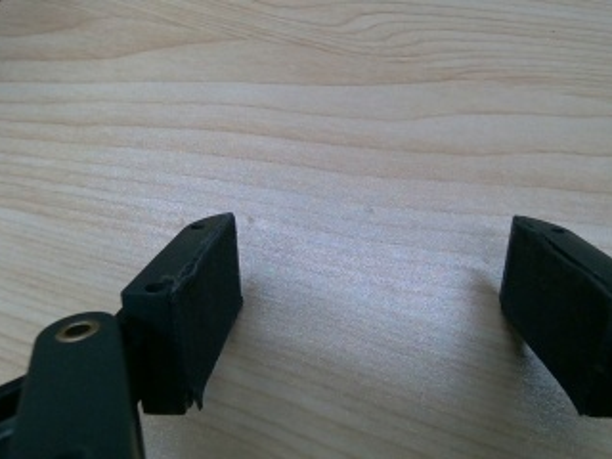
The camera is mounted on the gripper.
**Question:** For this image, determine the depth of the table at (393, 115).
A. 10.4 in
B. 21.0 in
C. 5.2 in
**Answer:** C.

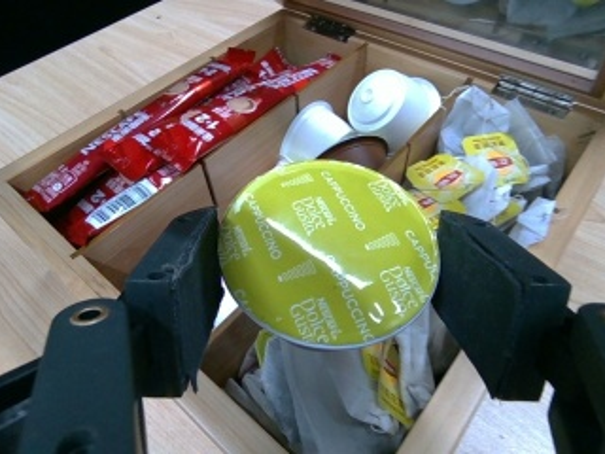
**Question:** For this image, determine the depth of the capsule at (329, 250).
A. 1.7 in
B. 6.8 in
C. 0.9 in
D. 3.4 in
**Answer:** D.

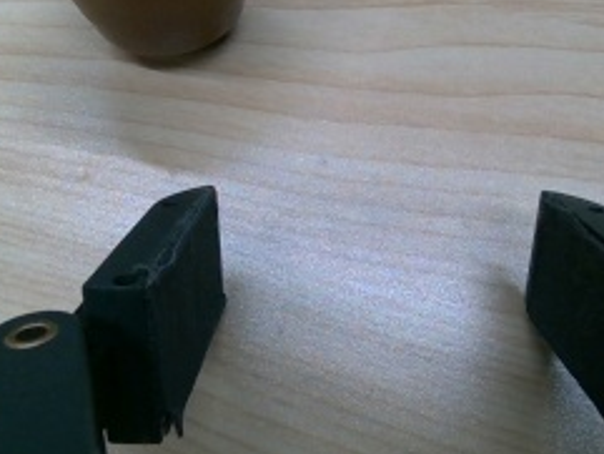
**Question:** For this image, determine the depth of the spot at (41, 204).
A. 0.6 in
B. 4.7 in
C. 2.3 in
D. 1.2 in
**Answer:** B.

